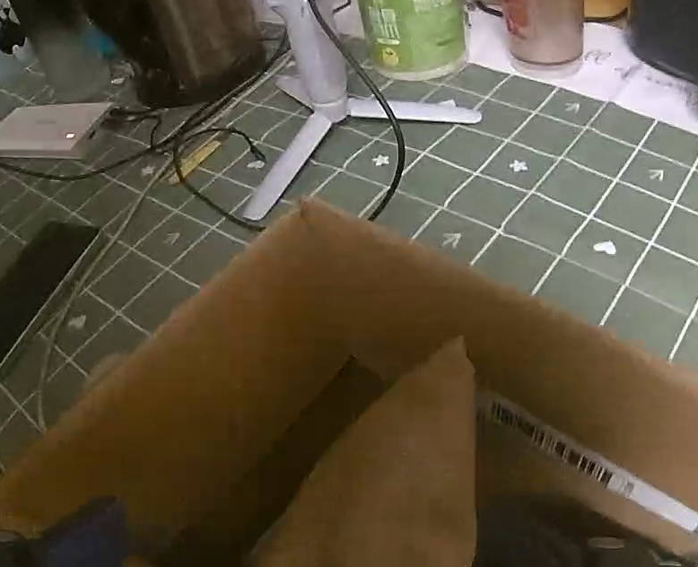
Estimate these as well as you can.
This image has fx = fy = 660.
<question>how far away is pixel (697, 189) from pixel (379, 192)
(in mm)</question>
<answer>~248 millimetres</answer>
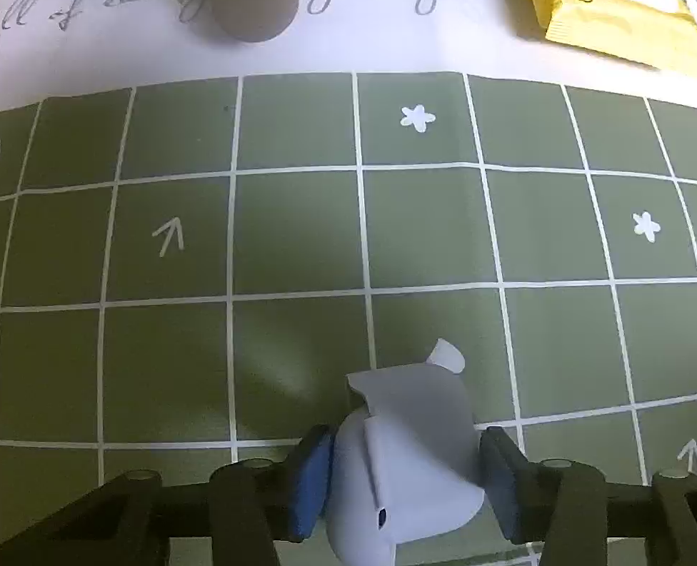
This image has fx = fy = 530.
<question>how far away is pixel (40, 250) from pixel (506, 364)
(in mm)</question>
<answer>~184 millimetres</answer>
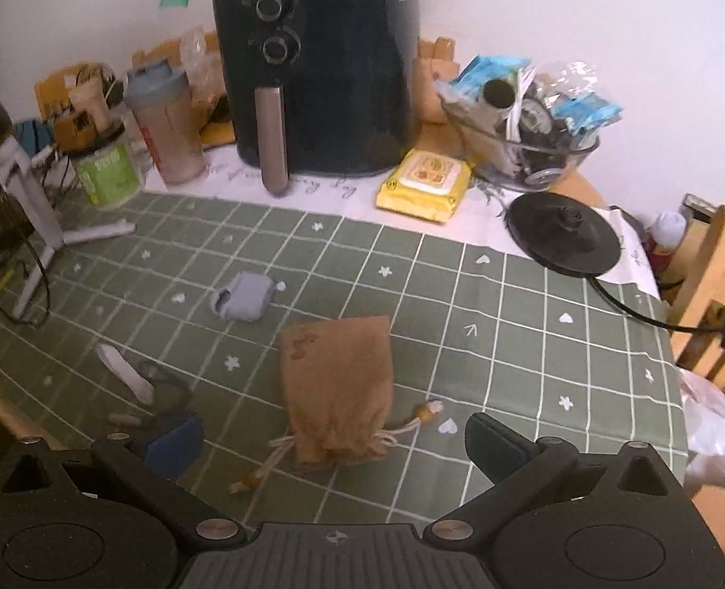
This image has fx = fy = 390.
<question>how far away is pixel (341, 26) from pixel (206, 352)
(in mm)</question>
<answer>~375 millimetres</answer>
